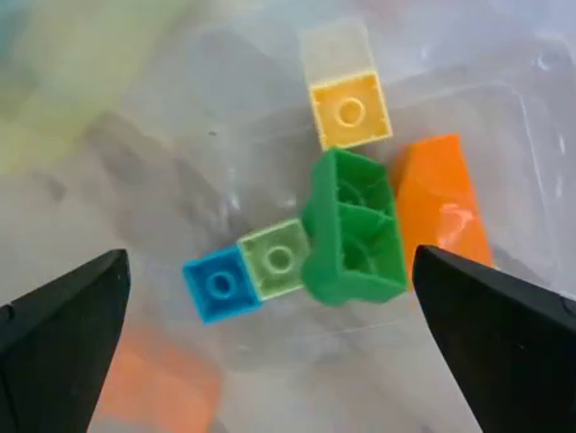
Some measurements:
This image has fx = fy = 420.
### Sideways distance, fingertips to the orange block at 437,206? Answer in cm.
Right: 7.4 cm

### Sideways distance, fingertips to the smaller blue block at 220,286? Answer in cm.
Left: 2.1 cm

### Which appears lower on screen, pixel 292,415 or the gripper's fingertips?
Pixel 292,415

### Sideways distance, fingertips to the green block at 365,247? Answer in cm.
Right: 4.2 cm

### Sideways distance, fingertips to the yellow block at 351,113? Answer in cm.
Right: 4.0 cm

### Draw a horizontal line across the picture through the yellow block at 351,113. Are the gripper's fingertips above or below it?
Below

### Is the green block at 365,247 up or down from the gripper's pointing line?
Down

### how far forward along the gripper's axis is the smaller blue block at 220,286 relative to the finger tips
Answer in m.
~0.087 m

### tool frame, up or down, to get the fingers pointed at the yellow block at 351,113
Up

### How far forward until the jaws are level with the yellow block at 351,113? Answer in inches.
~3.9 in

